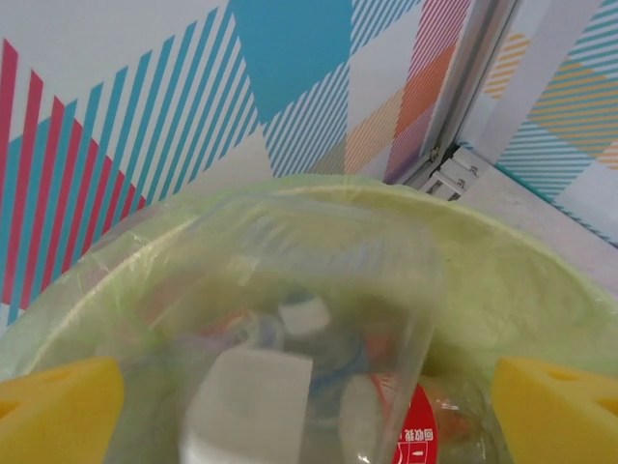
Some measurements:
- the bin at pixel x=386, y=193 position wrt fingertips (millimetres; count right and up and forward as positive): (36, 15, 90)
